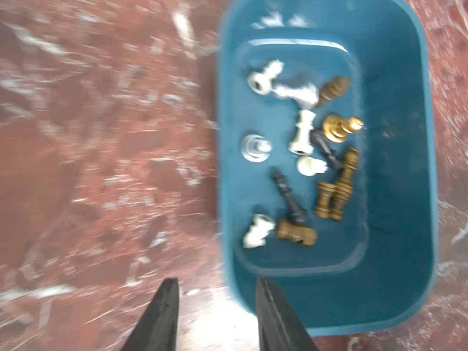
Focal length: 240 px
Give the distance from the end effector fingertips to the teal storage box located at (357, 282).
About 7.4 in
Left or right: where is the white figurine located at (261, 227) relative to the jaws?
Right
would 6.4 in of forward travel leave the gripper short of the white figurine located at (261, 227)
No
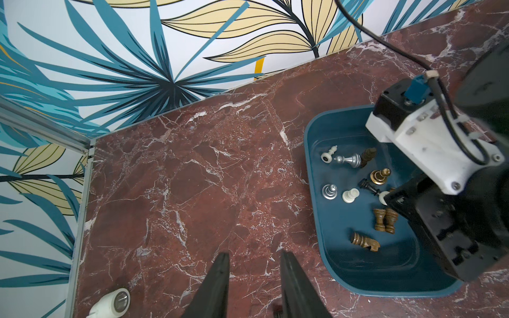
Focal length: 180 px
Give the distance from the end effector fingertips to the white pawn located at (349, 195).
About 9.8 in
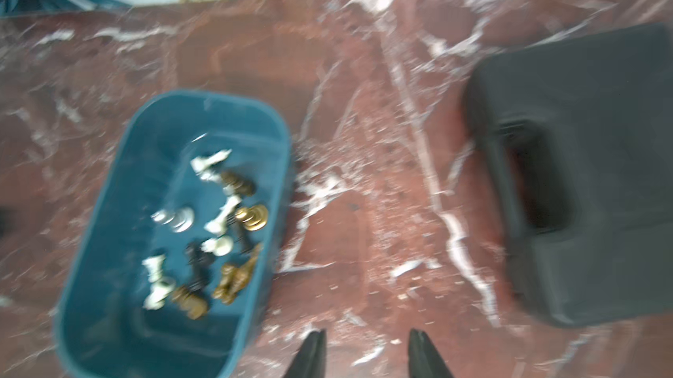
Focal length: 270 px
Give the distance from the end effector fingertips to the black case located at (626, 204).
About 9.7 in
